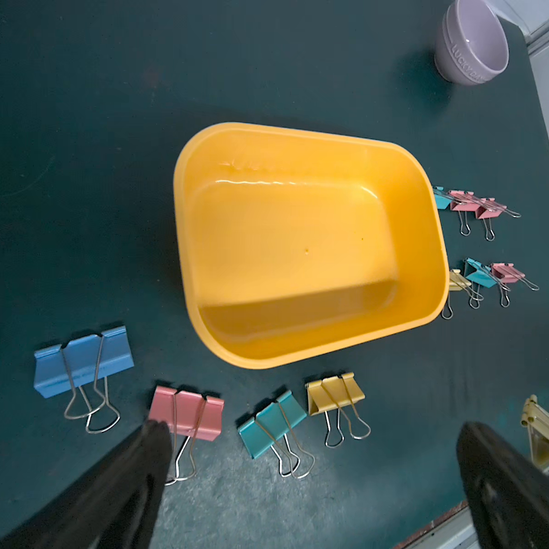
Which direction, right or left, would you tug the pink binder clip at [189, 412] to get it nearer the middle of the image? right
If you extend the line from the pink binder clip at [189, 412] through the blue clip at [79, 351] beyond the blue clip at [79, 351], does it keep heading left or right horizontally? left
